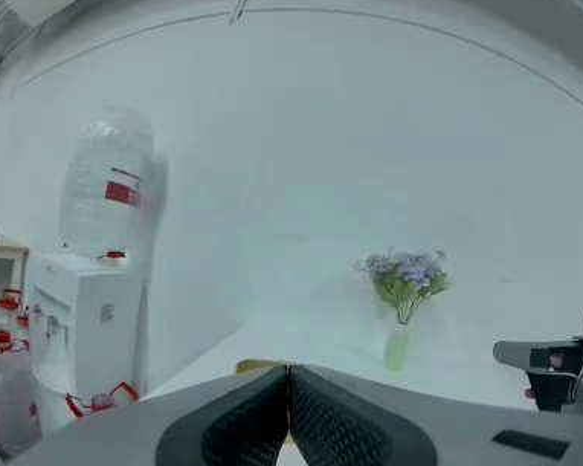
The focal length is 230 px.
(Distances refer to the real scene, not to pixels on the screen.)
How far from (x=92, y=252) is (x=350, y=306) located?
86.4 centimetres

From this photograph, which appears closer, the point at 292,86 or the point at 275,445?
the point at 275,445

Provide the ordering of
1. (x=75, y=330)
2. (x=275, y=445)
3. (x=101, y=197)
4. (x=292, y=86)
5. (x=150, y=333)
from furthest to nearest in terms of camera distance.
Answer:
(x=292, y=86)
(x=150, y=333)
(x=101, y=197)
(x=75, y=330)
(x=275, y=445)

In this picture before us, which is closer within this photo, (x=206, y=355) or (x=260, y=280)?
(x=206, y=355)

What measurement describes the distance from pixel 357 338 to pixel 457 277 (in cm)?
39.1

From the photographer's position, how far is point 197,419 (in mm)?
55

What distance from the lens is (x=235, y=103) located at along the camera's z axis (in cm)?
86.5

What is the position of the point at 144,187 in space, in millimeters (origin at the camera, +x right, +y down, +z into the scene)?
(-565, -187, 800)

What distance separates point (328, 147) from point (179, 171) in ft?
1.870

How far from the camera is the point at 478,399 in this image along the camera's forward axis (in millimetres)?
375

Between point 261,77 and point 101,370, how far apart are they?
1.254 m

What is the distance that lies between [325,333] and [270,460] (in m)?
0.661

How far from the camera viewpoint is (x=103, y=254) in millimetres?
643

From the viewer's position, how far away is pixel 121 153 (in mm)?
658

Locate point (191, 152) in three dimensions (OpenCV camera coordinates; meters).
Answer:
(-0.389, -0.324, 0.851)

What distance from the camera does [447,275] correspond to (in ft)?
2.209

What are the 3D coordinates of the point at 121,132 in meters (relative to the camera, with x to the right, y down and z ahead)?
(-0.568, -0.355, 0.651)

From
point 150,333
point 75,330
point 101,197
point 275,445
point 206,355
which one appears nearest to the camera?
point 275,445

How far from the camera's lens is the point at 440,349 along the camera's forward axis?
0.635 metres

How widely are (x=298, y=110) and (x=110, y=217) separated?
761 millimetres

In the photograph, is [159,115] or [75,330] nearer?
[75,330]

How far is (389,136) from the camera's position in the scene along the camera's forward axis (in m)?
0.772

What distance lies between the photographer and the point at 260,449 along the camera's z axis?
70 millimetres
